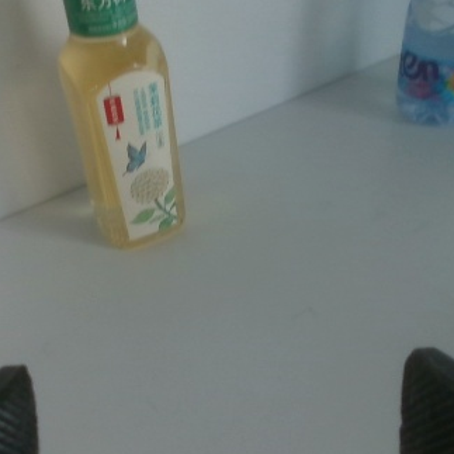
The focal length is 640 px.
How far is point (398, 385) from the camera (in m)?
0.355
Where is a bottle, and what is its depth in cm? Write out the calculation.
Location: (111, 61)
Edge pixels: (74, 121), (171, 109)
Size in pixels = sqrt((171 - 74)^2 + (121 - 109)^2) = 98 px
True size: about 6.3 cm
Distance from the camera = focal length * true size / size in pixels = 640 * 6.3 / 98 = 41.1 cm
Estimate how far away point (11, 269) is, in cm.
46.0
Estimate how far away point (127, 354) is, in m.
0.390
